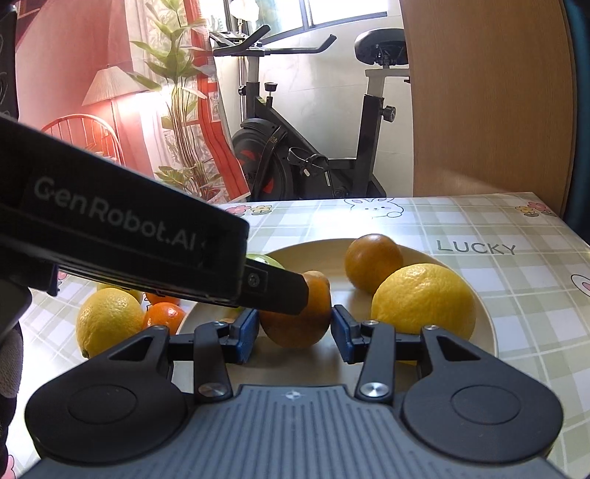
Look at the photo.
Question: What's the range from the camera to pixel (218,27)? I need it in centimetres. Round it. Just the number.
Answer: 123

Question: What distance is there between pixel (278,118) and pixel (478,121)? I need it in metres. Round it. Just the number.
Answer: 0.86

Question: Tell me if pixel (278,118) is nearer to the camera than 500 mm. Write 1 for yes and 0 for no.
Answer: 0

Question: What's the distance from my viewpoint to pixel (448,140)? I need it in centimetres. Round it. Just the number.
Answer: 41

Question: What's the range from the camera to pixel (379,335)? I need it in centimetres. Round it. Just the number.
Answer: 9

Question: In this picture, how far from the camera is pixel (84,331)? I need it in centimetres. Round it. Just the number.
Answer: 15

